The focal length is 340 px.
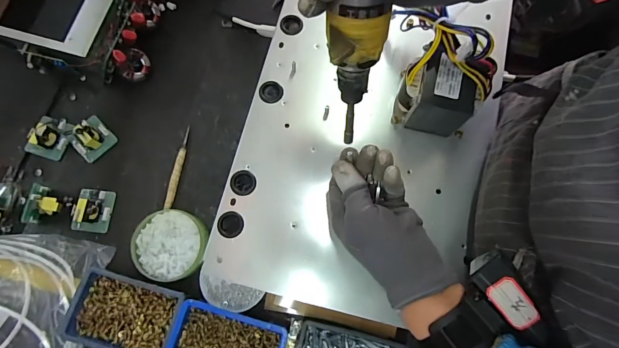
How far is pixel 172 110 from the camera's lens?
580mm

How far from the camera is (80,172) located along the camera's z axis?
554 millimetres

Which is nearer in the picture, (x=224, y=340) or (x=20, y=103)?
(x=224, y=340)

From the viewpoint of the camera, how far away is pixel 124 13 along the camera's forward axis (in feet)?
1.799

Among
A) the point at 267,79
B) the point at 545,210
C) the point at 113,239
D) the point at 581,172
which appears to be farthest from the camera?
the point at 113,239

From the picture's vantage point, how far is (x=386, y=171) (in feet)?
1.028

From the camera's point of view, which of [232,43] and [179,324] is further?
[232,43]

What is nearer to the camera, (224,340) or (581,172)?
(581,172)

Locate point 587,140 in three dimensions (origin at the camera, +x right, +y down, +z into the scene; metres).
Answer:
(0.186, -0.022, 0.230)

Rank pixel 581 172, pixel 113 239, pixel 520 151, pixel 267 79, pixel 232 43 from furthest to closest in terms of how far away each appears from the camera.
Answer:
pixel 232 43
pixel 113 239
pixel 267 79
pixel 520 151
pixel 581 172

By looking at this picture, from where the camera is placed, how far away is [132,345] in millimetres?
453

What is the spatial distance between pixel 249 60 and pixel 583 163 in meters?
0.518

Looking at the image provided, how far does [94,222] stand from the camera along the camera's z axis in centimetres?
52.6

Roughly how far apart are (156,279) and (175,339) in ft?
0.286

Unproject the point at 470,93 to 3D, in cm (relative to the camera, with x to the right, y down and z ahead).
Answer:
(16.8, -8.4, 35.9)

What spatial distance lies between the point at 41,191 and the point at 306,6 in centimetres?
51.1

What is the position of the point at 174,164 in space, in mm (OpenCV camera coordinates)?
(-216, -16, 552)

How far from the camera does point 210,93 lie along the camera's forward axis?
0.597 metres

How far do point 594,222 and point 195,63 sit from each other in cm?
59.6

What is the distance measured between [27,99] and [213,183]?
1.132 feet

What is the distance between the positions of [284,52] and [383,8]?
10.16 inches

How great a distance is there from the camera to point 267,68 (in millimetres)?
437

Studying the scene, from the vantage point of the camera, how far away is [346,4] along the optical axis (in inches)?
8.06
